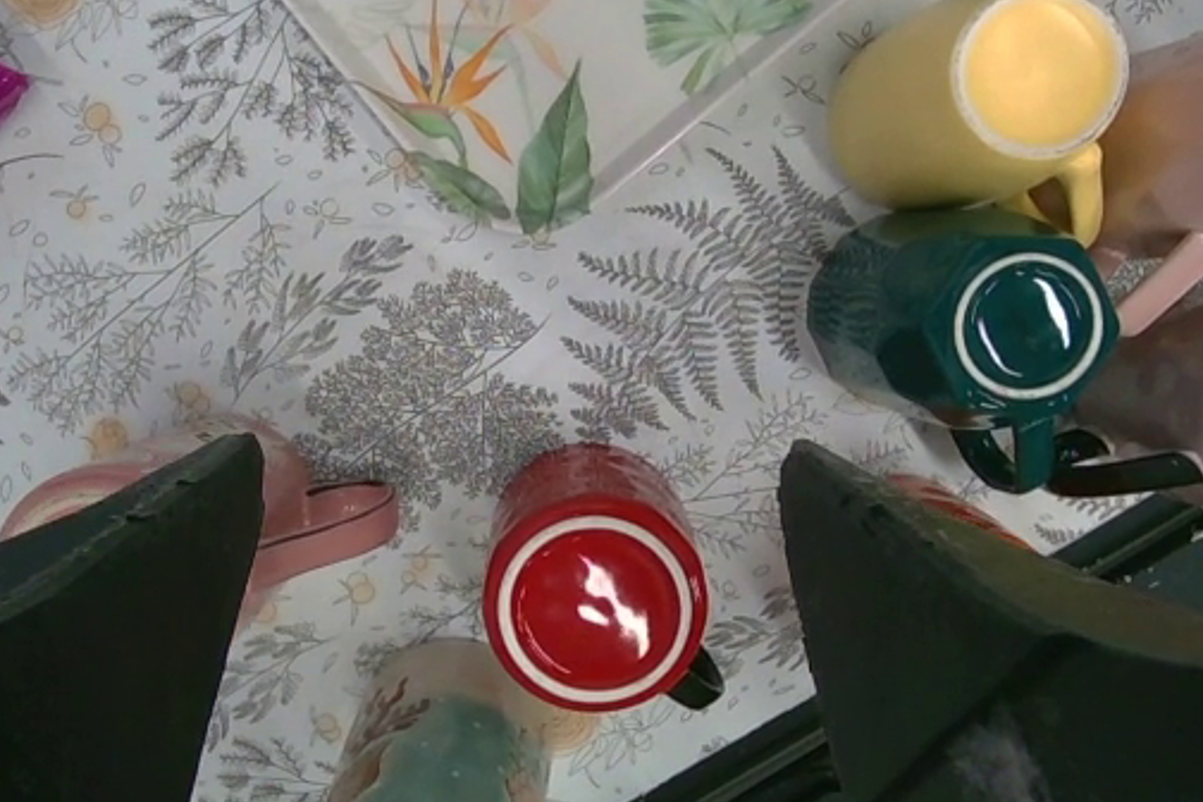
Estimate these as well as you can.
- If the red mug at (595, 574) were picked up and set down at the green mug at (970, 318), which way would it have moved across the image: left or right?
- right
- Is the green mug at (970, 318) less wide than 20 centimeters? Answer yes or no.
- yes
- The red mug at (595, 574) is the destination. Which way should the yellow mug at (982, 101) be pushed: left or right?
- left
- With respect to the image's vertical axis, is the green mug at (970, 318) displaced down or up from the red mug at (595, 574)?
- up
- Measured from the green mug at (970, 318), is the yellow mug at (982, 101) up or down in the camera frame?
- up
